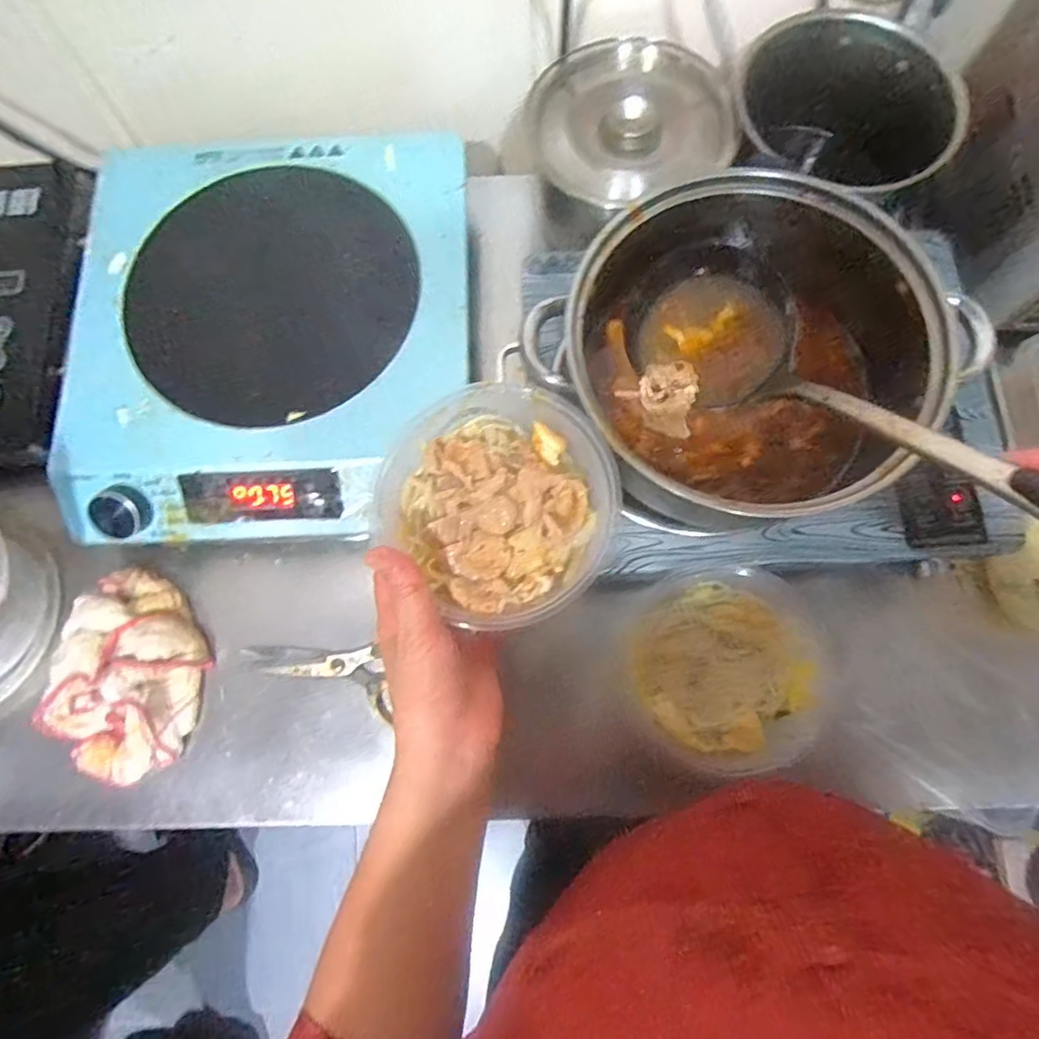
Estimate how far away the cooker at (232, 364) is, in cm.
53.4
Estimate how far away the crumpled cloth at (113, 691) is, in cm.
48.7
